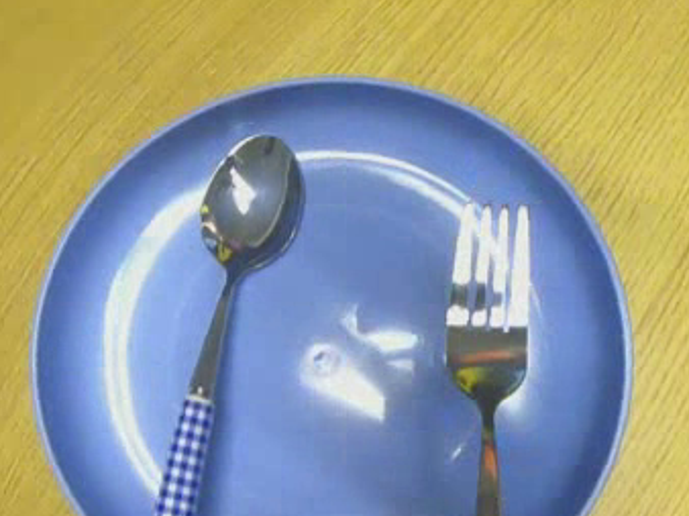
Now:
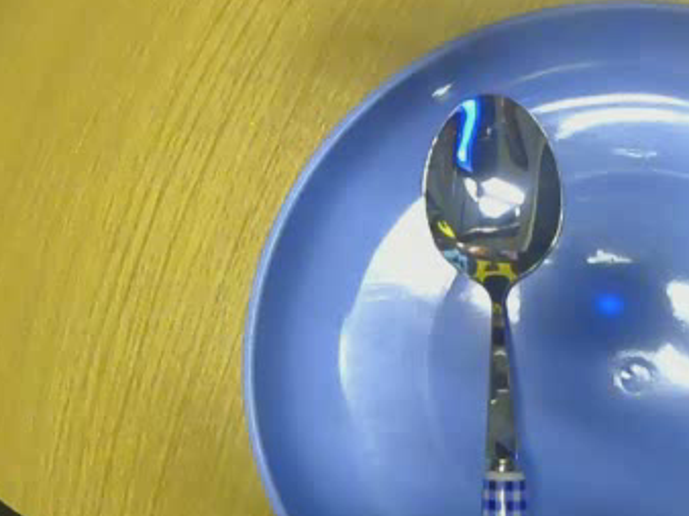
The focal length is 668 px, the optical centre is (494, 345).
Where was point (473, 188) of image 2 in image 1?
[238, 197]
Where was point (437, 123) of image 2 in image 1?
[229, 148]
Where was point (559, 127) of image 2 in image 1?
[319, 169]
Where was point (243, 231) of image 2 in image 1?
[79, 206]
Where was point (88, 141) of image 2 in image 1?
out of view
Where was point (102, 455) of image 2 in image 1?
out of view
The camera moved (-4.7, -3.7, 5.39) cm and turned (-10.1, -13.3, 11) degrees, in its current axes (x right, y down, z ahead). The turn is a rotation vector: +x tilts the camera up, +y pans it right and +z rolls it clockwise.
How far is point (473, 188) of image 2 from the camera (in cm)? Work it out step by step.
Match in image 1: (238, 197)
Lens distortion: too large to triangulate
Estimated depth ≈ 15.6 cm
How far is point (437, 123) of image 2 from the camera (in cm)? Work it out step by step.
Match in image 1: (229, 148)
Lens distortion: too large to triangulate
Estimated depth ≈ 16.1 cm
